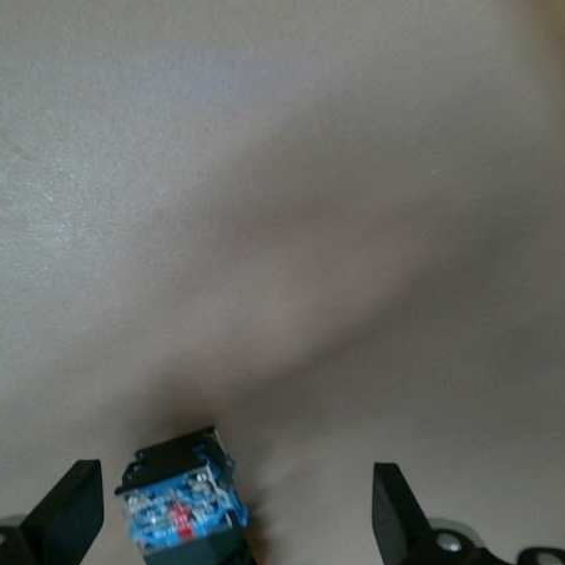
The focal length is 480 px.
fingertip line-up move for the switch at <178, 516>:
left 2.0 centimeters, down 0.9 centimeters
